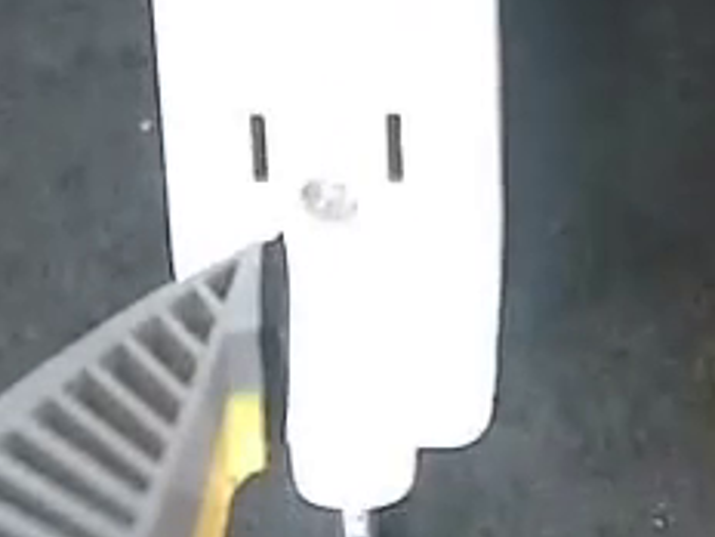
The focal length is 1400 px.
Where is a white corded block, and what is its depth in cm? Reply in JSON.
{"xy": [325, 26], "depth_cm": 11.9}
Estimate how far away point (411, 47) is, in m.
0.12
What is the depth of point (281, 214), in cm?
12.3
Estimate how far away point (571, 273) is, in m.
0.14
